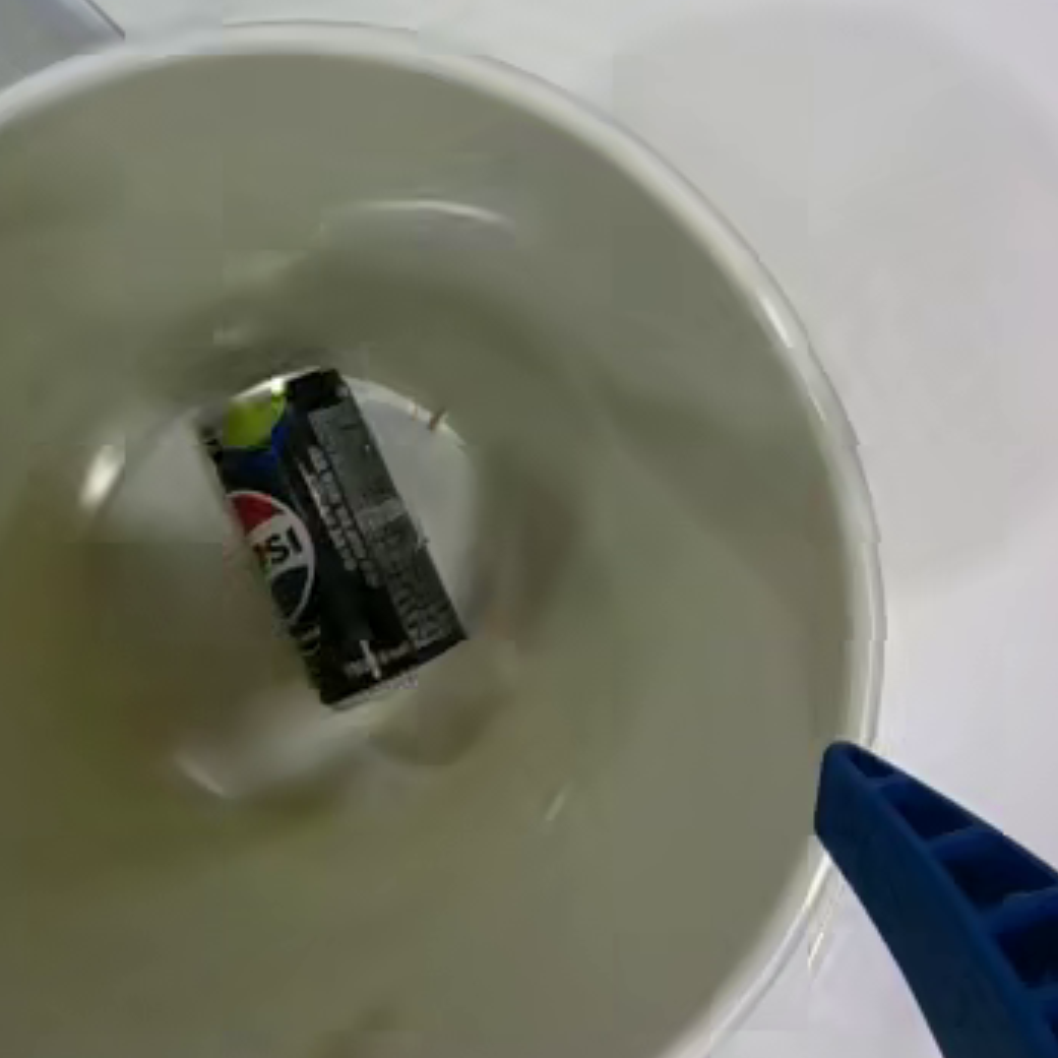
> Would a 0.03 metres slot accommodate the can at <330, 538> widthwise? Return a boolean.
false
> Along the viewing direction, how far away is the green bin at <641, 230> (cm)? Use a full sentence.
The camera sees the green bin at <641, 230> at a depth of 23.0 centimetres.
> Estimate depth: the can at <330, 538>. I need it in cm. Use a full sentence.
The distance between the lens and the can at <330, 538> is 37.7 centimetres.
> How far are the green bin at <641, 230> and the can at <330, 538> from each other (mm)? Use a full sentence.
In the real scene, the green bin at <641, 230> and the can at <330, 538> are separated by 174 millimetres, point to point.
